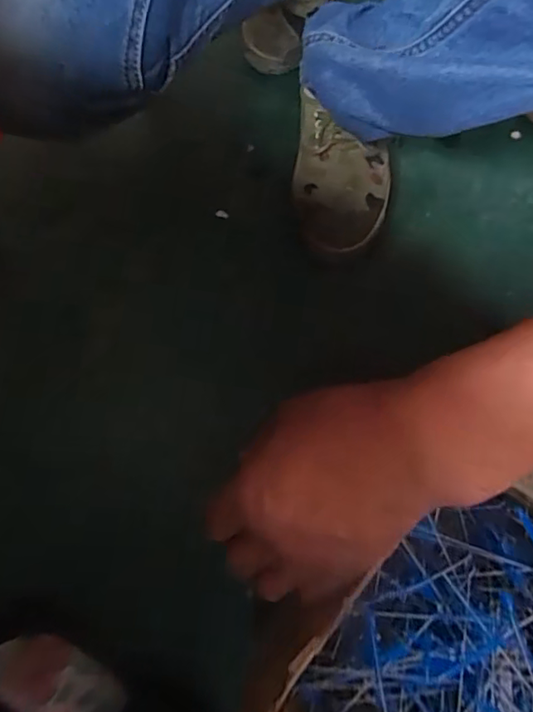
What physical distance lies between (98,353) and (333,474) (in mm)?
392

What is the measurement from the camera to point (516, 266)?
58.9 cm

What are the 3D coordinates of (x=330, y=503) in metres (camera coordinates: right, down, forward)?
(0.030, 0.064, 0.269)

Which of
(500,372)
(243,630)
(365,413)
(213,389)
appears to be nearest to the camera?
(500,372)

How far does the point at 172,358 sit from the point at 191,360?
0.020m

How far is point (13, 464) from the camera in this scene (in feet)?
1.868

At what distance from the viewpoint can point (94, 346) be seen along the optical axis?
59.7 centimetres

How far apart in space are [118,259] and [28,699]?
38.3 cm

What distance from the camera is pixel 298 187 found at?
0.564 metres

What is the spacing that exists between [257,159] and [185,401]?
278mm

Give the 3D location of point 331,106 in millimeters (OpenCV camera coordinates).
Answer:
(63, -240, 506)

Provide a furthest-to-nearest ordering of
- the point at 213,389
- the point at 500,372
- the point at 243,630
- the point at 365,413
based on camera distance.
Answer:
the point at 213,389 → the point at 243,630 → the point at 365,413 → the point at 500,372

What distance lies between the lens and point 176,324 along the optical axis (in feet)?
1.949

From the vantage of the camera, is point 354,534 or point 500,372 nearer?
point 500,372

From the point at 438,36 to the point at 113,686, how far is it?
22.04 inches

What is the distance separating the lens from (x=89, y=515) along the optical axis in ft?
1.804

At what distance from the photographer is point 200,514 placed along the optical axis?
1.801ft

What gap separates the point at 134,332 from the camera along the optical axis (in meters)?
0.595

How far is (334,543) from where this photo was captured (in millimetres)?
276

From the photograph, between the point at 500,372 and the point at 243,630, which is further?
the point at 243,630

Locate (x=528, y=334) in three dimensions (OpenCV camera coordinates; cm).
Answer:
(10.5, -1.0, 22.2)

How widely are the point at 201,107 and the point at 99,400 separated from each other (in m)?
0.340

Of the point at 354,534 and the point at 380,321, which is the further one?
the point at 380,321
